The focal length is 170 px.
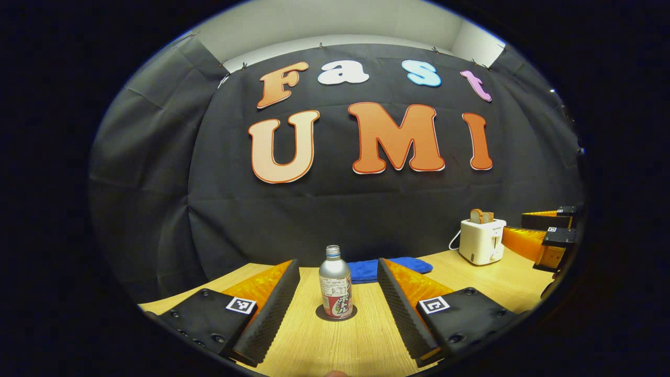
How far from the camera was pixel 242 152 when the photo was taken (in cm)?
53.1

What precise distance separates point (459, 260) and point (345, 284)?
45.6cm

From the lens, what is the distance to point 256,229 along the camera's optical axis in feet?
1.780

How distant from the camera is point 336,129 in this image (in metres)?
0.520

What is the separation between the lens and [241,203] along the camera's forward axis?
538mm

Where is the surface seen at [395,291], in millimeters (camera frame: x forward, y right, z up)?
(91, 42, -78)

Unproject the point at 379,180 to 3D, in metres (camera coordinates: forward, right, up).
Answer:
(0.518, 0.142, 0.042)

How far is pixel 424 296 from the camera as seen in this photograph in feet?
0.248

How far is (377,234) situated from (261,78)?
85.9 cm

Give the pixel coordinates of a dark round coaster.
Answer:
[337,319]

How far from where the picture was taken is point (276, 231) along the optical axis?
54.2cm

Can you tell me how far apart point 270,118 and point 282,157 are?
183 millimetres

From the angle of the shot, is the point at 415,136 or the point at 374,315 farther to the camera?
the point at 415,136

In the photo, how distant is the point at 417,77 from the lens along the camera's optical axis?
50.2cm

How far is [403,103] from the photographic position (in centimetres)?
50.8

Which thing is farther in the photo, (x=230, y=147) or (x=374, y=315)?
(x=230, y=147)

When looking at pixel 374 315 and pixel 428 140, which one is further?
pixel 428 140

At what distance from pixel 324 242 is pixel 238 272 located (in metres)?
0.346
